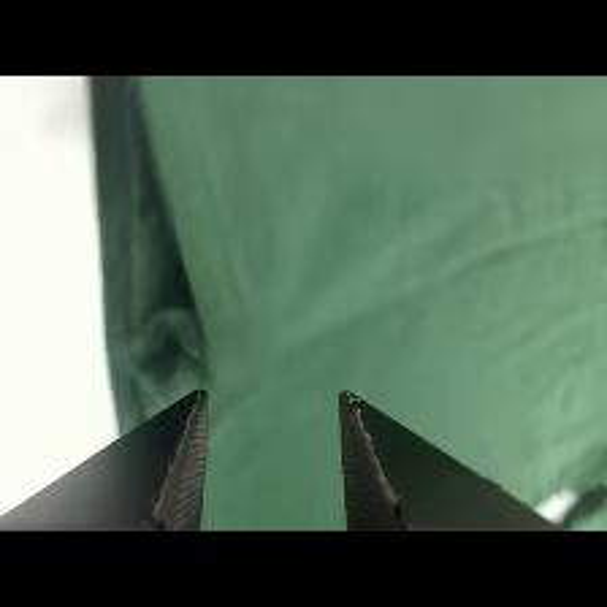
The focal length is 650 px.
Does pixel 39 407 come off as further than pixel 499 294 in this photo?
No

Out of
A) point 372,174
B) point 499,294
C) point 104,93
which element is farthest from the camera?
point 499,294

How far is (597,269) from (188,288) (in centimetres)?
28.6

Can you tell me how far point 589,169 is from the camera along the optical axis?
13.81 inches

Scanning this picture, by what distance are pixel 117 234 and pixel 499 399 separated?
27.6 cm

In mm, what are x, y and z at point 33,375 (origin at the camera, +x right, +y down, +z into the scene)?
(-79, 19, 206)

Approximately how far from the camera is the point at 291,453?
29.9 cm

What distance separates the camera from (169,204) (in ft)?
0.692

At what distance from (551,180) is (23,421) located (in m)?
0.275

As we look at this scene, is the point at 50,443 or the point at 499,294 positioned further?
the point at 499,294

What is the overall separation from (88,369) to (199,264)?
0.170ft

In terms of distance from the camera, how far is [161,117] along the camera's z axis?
7.77 inches

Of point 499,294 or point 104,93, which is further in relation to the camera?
point 499,294

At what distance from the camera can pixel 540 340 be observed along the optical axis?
0.395 metres

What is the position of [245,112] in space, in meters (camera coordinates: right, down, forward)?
(-0.012, -0.066, 0.214)

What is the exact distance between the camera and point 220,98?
207mm

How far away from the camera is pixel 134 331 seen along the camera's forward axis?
0.731 feet

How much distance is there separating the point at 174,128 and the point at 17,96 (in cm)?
4.7

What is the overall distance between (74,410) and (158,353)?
0.034 metres

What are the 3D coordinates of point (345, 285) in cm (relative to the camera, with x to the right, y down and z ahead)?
(2.6, -1.2, 27.6)

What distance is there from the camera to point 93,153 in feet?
0.623

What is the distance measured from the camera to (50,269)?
19.6 centimetres

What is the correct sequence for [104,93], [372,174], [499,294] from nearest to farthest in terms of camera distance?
[104,93] < [372,174] < [499,294]
